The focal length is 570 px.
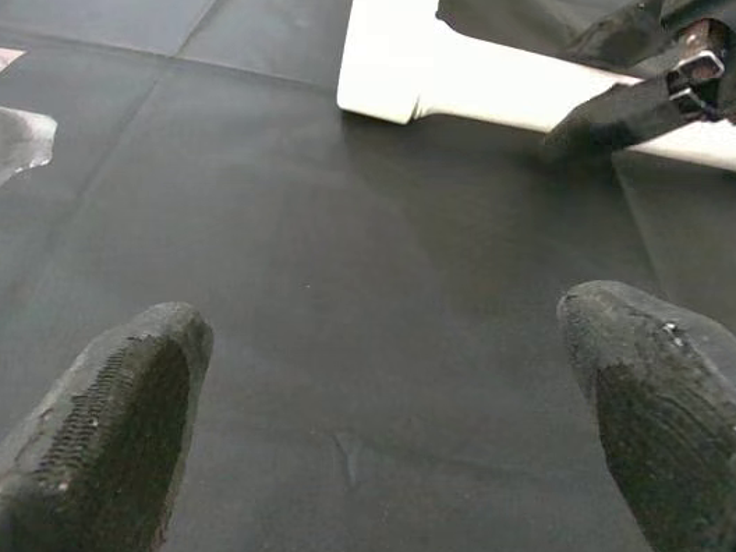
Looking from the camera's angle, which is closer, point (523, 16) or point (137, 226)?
point (137, 226)

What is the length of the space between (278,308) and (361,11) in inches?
6.16

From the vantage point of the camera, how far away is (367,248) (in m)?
0.280

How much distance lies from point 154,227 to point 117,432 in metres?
0.223

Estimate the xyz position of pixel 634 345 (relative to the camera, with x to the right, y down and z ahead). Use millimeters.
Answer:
(36, 9, 79)

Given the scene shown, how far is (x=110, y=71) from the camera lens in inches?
13.73

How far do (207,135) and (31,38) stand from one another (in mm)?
154

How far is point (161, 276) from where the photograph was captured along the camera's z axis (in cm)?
25.4

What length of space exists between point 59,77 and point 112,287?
0.174 metres

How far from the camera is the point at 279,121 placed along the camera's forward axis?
337mm

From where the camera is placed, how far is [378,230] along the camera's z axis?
0.289 m

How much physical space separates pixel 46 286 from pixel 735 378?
25.2cm

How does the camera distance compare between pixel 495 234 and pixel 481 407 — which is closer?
pixel 481 407

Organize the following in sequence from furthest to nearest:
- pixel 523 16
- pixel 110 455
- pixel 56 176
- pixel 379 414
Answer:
pixel 523 16
pixel 56 176
pixel 379 414
pixel 110 455

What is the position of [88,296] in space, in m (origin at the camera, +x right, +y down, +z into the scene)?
(-0.120, 0.009, 0.243)

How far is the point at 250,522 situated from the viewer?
0.196m

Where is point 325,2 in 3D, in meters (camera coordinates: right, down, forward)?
(-0.033, -0.217, 0.444)

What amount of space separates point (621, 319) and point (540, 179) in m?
0.260

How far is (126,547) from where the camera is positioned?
0.226 ft

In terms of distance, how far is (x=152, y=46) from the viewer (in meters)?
0.373

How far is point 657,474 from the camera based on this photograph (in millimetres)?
75

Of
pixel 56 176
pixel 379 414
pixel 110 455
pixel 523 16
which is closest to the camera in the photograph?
pixel 110 455
